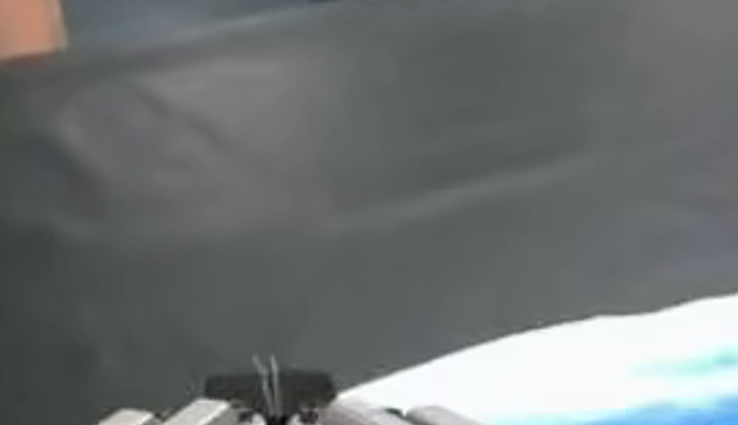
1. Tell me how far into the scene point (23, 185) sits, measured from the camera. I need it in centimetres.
The depth of point (23, 185) is 43.0 cm.
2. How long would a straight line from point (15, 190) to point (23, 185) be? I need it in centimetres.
Measured in 3D, the distance from point (15, 190) to point (23, 185) is 0.5 cm.
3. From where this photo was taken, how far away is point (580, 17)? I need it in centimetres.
Measured from the camera, point (580, 17) is 56.4 cm away.
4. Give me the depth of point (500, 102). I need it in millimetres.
The depth of point (500, 102) is 494 mm.
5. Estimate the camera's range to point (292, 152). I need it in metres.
Looking through the camera, point (292, 152) is about 0.456 m away.
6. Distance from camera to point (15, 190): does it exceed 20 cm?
Yes
